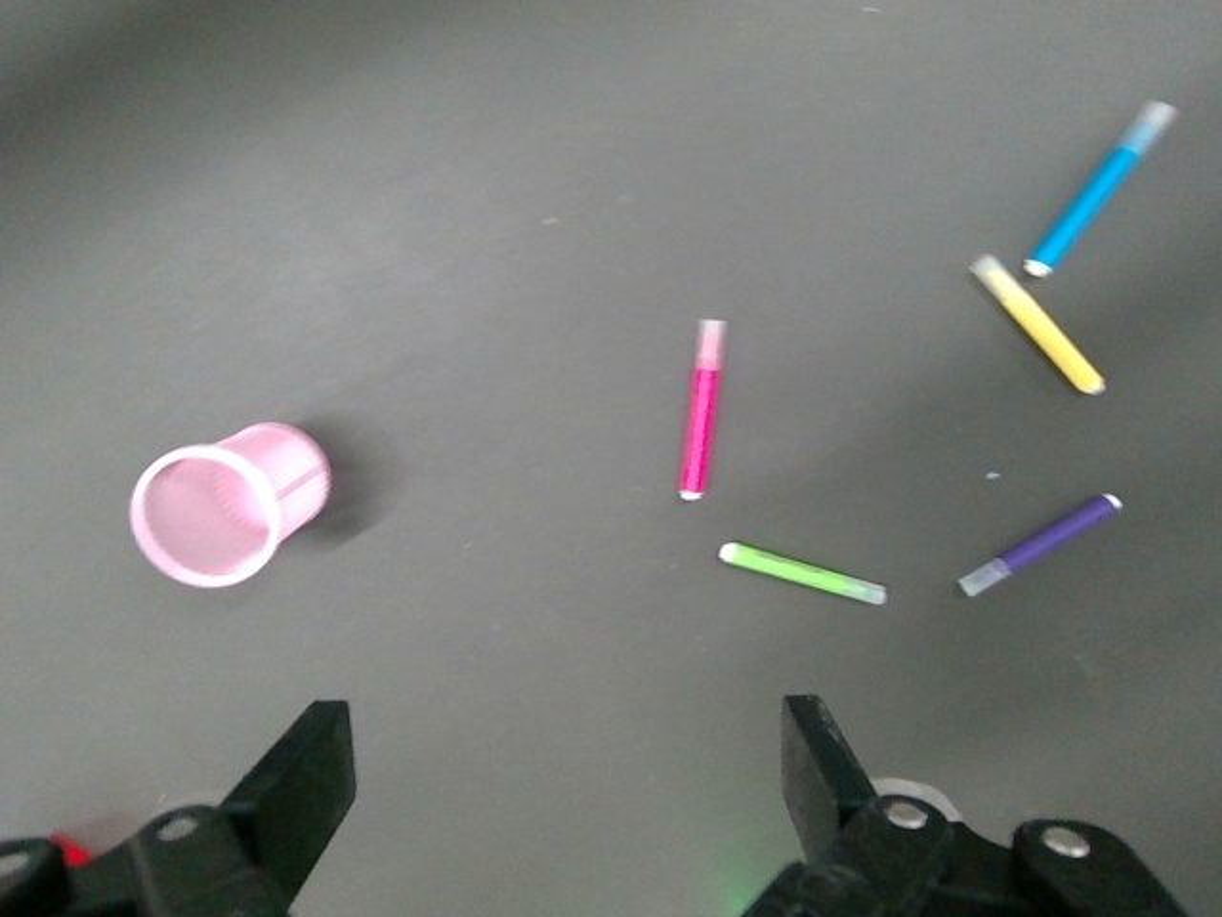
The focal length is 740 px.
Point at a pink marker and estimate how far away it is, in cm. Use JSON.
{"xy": [701, 411], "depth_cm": 54.2}
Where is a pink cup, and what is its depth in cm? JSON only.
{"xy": [220, 507], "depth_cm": 54.2}
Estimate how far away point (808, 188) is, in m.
0.51
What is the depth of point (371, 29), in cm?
48.3
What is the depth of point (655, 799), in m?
0.63
